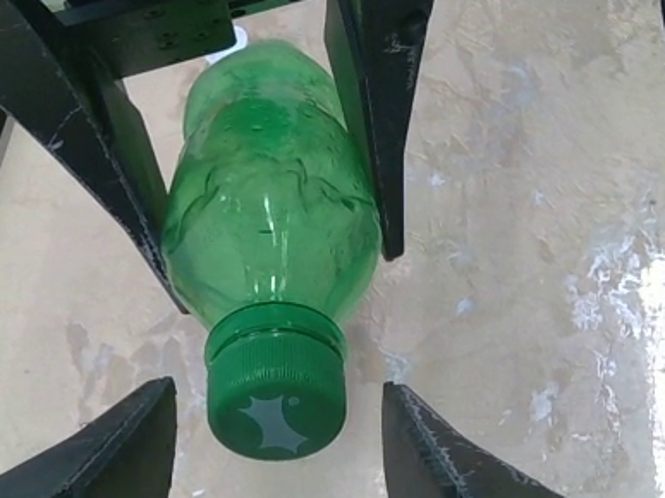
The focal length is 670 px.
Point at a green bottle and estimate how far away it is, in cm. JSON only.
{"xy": [270, 203], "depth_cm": 16.1}
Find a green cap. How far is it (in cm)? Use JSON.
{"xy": [277, 412], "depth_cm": 13.6}
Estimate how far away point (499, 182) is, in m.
0.355
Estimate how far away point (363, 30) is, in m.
0.156
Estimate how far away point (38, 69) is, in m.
0.144
